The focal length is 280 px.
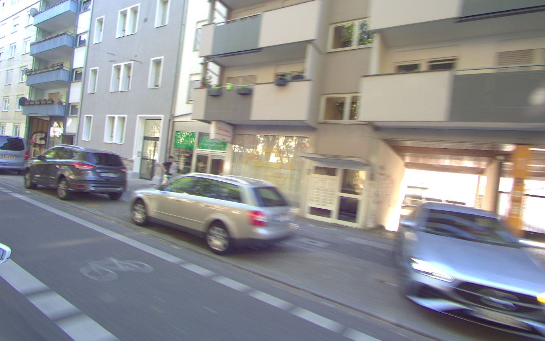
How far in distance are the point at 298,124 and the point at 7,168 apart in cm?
1392

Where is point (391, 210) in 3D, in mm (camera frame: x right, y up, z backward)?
(5734, -1513, -13707)

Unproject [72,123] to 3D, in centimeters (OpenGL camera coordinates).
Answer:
(-1585, 417, -2207)

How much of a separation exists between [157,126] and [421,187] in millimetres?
37514

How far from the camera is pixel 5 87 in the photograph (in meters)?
30.4

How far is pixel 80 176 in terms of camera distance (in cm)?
858

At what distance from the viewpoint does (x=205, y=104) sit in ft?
41.0

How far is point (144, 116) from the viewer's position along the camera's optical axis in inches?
665

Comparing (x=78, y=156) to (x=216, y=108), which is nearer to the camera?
(x=78, y=156)

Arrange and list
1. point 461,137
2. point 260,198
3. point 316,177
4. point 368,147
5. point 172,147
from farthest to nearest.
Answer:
point 172,147 > point 316,177 > point 368,147 > point 461,137 > point 260,198

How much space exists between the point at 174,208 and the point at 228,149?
782 cm

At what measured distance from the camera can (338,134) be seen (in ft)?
35.6

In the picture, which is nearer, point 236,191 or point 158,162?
point 236,191

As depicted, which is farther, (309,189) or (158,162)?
(158,162)

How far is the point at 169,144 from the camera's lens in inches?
616

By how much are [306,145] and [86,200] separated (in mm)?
8264

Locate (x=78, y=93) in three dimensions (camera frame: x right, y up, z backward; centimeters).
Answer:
(-1517, 630, -2180)

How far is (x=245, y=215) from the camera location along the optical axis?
5102mm

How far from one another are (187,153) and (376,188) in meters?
11.1

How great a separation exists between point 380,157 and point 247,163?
5.87 metres

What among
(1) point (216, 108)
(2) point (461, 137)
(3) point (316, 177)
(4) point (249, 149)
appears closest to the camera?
(2) point (461, 137)

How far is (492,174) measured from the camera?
1210 cm

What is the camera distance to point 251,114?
438 inches
